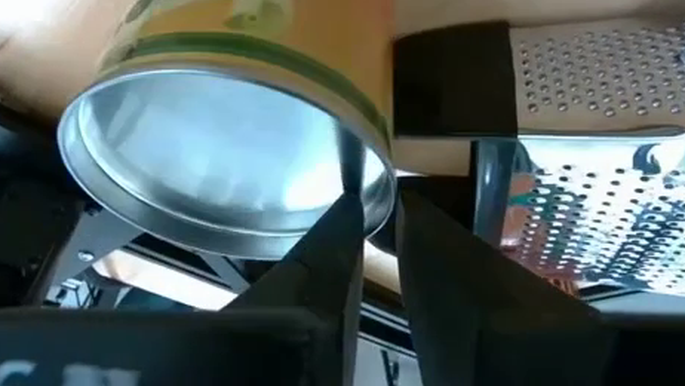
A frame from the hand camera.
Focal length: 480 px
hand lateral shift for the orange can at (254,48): left 2.4cm
